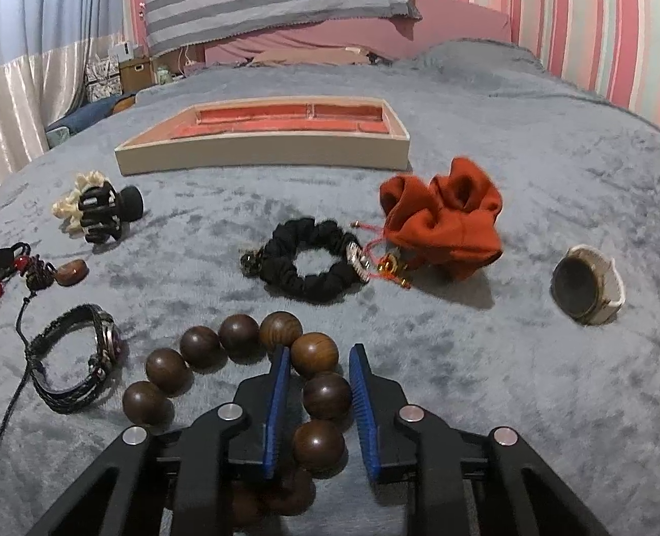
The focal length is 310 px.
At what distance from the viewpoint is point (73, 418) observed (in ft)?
0.312

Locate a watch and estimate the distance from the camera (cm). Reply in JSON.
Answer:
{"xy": [586, 284], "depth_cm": 15.4}

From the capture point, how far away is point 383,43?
1.534 meters

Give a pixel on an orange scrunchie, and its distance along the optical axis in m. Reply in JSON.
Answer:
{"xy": [444, 223], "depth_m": 0.158}

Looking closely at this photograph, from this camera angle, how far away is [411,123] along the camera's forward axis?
18.38 inches

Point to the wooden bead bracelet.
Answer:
[235,350]

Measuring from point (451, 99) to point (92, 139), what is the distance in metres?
0.895

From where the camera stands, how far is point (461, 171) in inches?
7.02

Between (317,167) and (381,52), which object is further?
(381,52)

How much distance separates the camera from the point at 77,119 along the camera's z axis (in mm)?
1232

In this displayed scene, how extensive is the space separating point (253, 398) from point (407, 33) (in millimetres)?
2090

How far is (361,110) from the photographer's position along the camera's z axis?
1.536 feet

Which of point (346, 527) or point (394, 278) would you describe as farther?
point (394, 278)

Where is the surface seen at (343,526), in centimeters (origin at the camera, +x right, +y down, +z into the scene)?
(0.6, 9.0, 8.2)

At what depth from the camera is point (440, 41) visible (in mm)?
1486

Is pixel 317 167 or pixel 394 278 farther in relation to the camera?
pixel 317 167

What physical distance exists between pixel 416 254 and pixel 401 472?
137 mm

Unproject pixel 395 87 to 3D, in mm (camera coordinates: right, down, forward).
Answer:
(196, -525, 795)

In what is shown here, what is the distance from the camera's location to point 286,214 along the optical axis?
0.229 m

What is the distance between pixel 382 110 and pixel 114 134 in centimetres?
54.5

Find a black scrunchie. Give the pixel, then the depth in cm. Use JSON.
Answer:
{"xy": [311, 261], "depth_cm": 19.4}

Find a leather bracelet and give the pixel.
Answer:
(78, 355)
